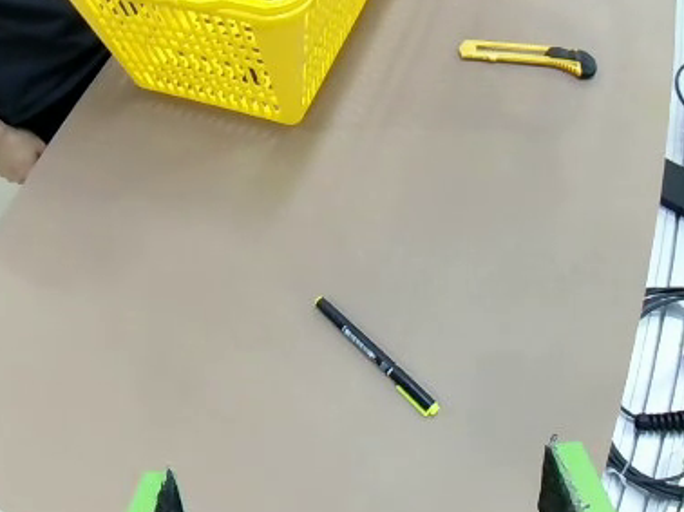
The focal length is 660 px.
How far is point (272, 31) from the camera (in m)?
0.465
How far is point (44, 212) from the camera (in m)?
0.604
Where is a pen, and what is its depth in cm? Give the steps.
Position in the image: (427, 407)
Edge pixels: (318, 298), (434, 413)
Span in pixels = √((434 − 318)² + (413 − 298)²) = 163 px
Real span ≈ 13.2 cm
Depth = focal length × real span ÷ span in pixels = 660 × 13.2 ÷ 163 = 53.4 cm
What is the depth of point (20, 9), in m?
0.712
